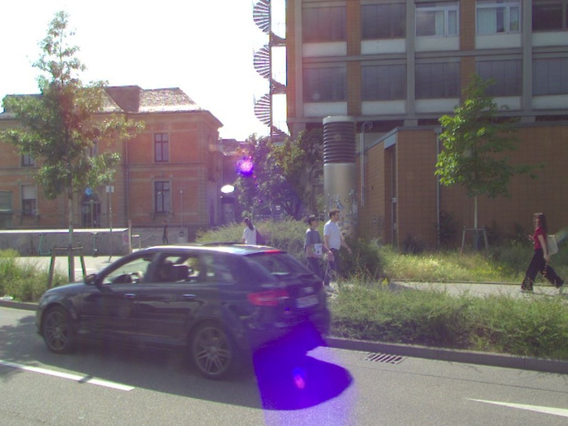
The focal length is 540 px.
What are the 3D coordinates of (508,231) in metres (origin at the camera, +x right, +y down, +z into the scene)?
(8.60, 0.70, 20.98)

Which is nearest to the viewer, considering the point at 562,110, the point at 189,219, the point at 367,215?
the point at 367,215

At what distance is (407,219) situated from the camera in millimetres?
21506

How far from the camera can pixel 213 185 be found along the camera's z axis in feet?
163

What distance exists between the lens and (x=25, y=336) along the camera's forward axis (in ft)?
26.3

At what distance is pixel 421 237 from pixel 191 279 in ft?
53.6

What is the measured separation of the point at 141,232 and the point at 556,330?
35.2 meters

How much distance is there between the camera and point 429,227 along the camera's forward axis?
21.4 metres

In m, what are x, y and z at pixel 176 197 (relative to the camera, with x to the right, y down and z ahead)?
(-9.38, -1.33, 46.49)

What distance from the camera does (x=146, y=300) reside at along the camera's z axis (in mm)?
6186

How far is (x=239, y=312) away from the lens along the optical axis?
5531mm

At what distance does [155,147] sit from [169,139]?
1.43 meters

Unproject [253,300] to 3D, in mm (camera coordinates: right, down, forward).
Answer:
(-327, 871, 5549)

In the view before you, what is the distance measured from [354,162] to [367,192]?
43.9ft

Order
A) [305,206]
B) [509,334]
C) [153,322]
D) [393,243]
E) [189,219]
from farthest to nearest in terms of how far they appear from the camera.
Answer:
[189,219]
[305,206]
[393,243]
[509,334]
[153,322]

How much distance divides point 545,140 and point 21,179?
42915mm

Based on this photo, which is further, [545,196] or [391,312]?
[545,196]

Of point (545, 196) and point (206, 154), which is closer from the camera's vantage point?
point (545, 196)

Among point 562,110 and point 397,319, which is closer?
point 397,319

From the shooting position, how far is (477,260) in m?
15.1

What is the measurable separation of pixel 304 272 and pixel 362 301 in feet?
6.99

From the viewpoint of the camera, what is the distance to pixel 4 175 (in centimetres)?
4784

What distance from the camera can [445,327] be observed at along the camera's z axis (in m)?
7.37
